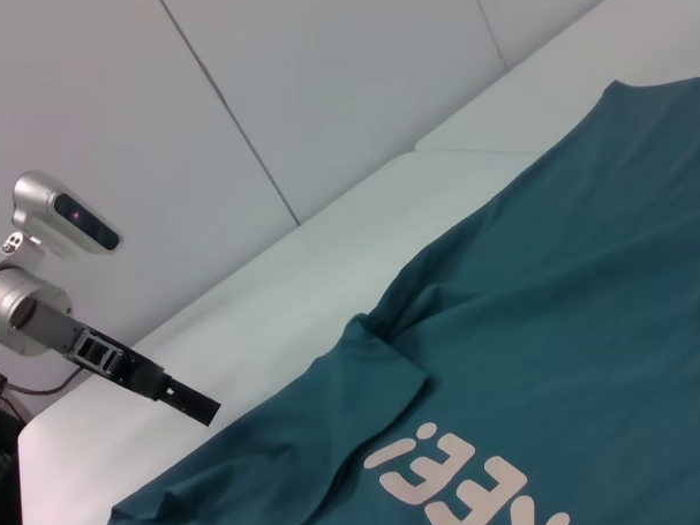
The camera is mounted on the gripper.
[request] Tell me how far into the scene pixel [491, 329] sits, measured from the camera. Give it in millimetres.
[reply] 480 mm.
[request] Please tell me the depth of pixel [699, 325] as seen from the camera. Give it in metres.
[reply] 0.38 m.
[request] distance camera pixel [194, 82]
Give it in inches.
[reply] 33 in.
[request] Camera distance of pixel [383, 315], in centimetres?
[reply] 54 cm.
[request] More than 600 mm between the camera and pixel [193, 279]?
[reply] Yes.
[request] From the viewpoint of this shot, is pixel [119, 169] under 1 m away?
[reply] Yes.
